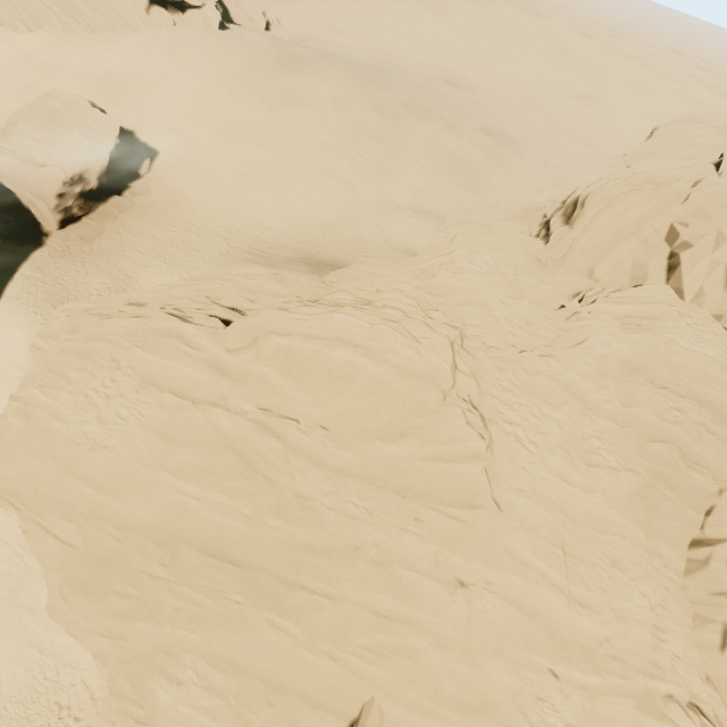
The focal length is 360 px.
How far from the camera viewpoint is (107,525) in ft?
40.9

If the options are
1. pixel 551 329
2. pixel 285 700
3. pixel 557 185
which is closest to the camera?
pixel 285 700

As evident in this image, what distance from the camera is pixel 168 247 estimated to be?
29500mm

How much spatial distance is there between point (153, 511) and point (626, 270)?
25559 millimetres

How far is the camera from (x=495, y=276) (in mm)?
18531

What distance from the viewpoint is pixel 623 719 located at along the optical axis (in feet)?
33.0

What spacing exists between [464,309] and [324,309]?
700 centimetres

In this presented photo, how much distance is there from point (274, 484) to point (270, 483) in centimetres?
13

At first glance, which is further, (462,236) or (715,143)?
(715,143)

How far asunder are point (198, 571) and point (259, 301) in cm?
1255

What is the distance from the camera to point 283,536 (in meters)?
12.4

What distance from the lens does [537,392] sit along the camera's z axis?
14047mm

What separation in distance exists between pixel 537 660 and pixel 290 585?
7968 mm

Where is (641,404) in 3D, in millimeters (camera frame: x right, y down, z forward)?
(10924, 1631, 14297)

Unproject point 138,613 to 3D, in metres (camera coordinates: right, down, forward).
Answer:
(-8.10, 9.00, 13.06)

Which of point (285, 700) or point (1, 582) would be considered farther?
point (1, 582)

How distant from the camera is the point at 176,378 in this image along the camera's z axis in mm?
13695

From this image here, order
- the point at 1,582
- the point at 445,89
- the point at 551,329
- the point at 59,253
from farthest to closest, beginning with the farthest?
the point at 445,89 → the point at 59,253 → the point at 1,582 → the point at 551,329

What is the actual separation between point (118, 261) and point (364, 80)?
41.9 meters

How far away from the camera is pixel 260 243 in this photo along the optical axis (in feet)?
105

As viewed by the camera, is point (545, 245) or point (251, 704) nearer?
point (251, 704)

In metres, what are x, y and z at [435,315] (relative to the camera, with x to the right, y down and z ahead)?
(3.00, -2.01, 15.12)

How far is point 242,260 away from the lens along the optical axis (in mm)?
29391
